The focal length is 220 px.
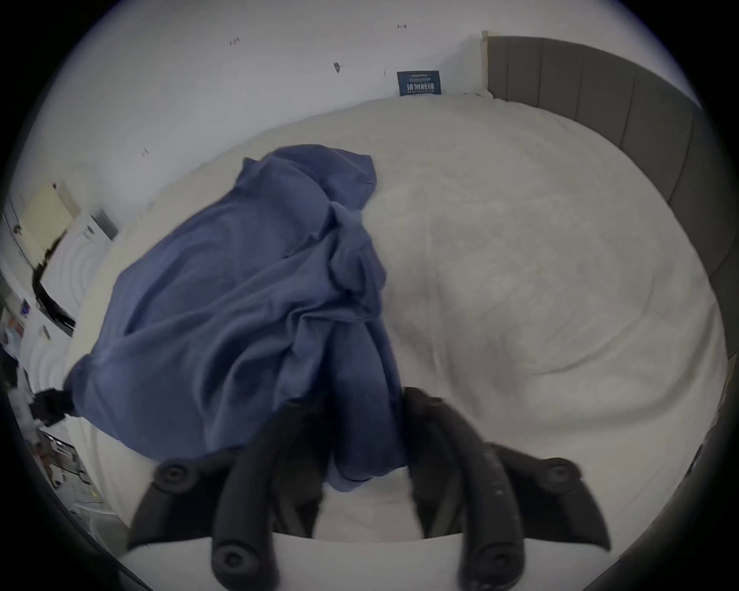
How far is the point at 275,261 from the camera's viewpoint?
171mm

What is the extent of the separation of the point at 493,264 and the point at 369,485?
15.8 cm

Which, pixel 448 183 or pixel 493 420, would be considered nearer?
pixel 493 420

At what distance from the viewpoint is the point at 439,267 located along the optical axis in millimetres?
143

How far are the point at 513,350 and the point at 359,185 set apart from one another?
0.623ft

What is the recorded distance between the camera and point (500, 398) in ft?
0.31

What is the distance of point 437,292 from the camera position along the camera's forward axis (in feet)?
0.44

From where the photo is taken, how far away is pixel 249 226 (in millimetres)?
201

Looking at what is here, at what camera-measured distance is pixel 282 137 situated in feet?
1.44

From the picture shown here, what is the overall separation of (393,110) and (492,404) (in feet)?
2.00

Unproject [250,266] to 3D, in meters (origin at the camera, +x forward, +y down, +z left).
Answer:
(0.175, -0.026, 0.106)

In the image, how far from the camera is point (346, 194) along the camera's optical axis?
19.1 centimetres

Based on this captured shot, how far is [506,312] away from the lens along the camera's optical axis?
0.386 feet

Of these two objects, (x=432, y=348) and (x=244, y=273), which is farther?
(x=244, y=273)

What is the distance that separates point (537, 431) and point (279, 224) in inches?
9.94

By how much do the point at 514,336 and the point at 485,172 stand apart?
18.5 cm

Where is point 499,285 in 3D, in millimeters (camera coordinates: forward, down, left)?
(127, -7, -85)

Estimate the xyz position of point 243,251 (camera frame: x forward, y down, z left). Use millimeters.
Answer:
(186, -43, 122)

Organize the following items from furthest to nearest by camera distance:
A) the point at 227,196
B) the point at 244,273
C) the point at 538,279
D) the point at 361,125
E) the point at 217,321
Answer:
the point at 361,125
the point at 227,196
the point at 244,273
the point at 217,321
the point at 538,279

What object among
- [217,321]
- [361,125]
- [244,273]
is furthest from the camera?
[361,125]

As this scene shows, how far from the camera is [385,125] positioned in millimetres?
323

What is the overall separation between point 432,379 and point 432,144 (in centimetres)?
29.4
